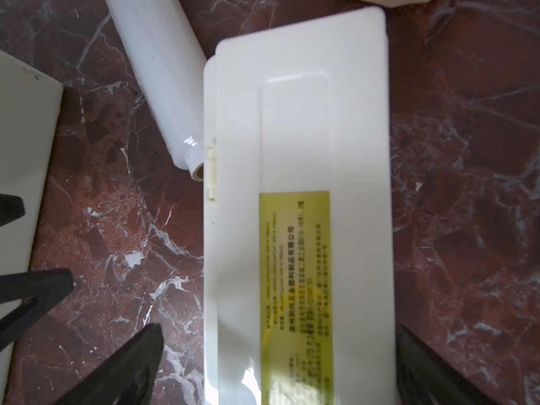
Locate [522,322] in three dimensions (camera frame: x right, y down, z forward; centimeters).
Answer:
(16.7, 7.4, 14.7)

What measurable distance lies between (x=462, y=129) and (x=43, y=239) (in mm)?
401

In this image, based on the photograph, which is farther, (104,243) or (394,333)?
(104,243)

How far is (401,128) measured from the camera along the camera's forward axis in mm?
170

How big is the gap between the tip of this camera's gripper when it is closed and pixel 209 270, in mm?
37

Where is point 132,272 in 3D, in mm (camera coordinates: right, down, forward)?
(-132, 63, 219)

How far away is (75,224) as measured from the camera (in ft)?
0.78

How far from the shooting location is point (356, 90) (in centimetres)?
9.0

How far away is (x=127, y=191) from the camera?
0.22 meters

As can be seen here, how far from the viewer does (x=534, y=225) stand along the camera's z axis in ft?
0.49

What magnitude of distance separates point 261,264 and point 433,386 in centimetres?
6.6

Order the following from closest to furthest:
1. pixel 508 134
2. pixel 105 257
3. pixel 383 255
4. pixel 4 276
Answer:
pixel 383 255 → pixel 4 276 → pixel 508 134 → pixel 105 257

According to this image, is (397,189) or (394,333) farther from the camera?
(397,189)

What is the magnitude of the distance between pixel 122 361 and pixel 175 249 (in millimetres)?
143

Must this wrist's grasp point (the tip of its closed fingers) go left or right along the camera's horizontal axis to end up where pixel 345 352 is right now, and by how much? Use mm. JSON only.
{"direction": "right", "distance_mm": 28}

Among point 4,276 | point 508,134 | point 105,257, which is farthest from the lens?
point 105,257

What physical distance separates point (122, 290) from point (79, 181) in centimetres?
11.6

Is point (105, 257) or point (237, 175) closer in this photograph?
point (237, 175)

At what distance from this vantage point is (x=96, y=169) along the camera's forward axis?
0.23 meters

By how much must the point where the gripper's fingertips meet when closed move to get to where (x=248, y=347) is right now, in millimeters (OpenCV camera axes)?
(-11, 6, 1)

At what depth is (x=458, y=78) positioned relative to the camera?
0.533ft

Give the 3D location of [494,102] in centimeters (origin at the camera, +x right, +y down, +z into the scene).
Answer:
(15.6, -6.5, 15.7)

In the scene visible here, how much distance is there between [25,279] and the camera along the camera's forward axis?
0.11 metres

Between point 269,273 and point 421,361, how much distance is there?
58 millimetres

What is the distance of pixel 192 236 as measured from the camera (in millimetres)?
206

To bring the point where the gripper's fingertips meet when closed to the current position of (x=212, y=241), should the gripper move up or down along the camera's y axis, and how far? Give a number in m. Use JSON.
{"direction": "up", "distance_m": 0.035}

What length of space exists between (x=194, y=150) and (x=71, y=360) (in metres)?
0.25
